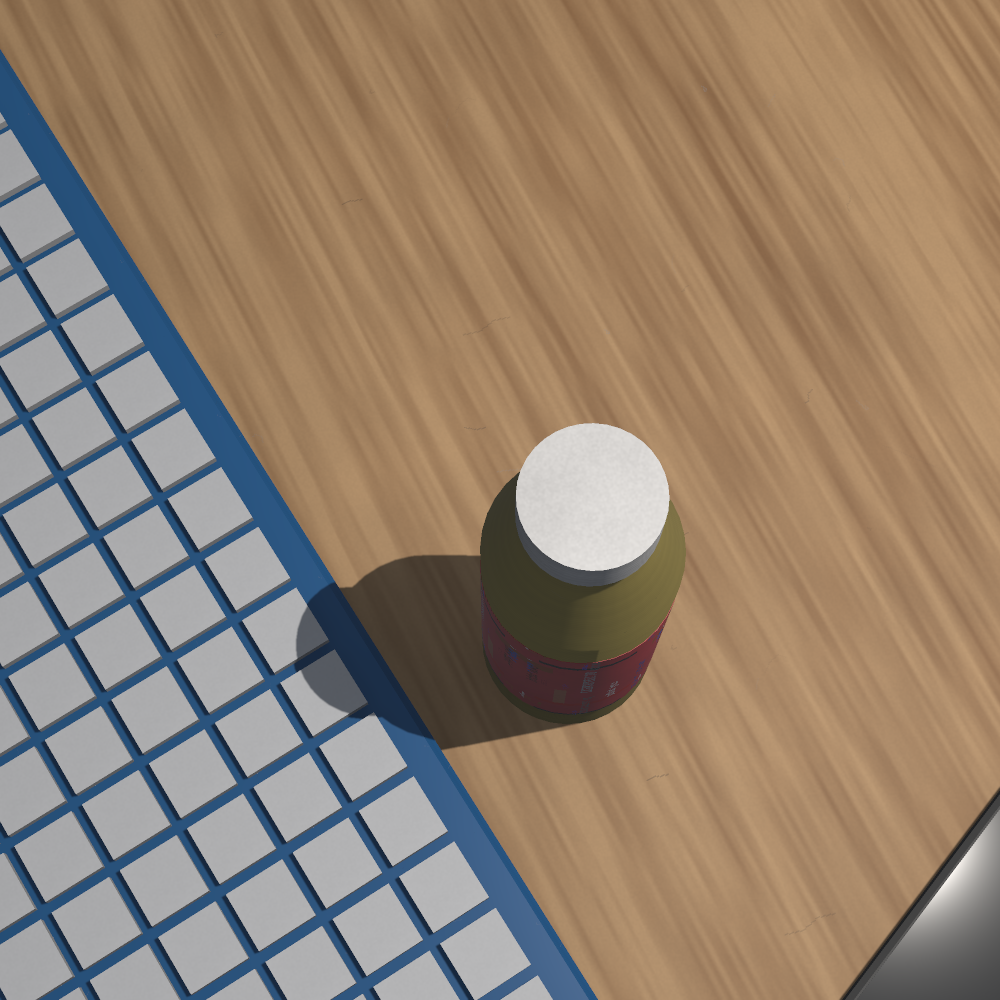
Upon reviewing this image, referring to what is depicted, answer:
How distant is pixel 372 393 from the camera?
533 millimetres

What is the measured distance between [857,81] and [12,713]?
0.954 ft

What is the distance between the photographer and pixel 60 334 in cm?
52.3

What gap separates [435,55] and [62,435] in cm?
15.4

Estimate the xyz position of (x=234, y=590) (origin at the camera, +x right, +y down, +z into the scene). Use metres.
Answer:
(-0.068, 0.023, 0.501)

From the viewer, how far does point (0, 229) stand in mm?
531

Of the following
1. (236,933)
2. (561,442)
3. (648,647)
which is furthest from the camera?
(236,933)

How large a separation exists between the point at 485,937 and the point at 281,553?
0.363ft

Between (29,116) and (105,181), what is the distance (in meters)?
0.027

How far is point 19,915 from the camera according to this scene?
478 mm

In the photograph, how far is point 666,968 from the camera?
492 mm

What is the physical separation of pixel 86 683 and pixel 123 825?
37 millimetres

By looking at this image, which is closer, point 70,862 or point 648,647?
point 648,647

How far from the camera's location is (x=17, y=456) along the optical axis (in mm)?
510

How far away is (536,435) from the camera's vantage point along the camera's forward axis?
0.530 metres

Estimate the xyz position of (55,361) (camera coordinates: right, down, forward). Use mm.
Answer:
(-117, -36, 517)

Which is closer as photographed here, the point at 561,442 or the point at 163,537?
the point at 561,442

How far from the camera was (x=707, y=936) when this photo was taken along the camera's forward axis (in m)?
0.494

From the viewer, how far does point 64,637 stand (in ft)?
1.641

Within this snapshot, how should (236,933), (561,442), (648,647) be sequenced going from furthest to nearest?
(236,933) > (648,647) > (561,442)

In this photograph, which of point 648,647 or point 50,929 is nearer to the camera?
point 648,647

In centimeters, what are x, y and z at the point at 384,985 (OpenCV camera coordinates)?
(-2.8, 11.7, 47.4)
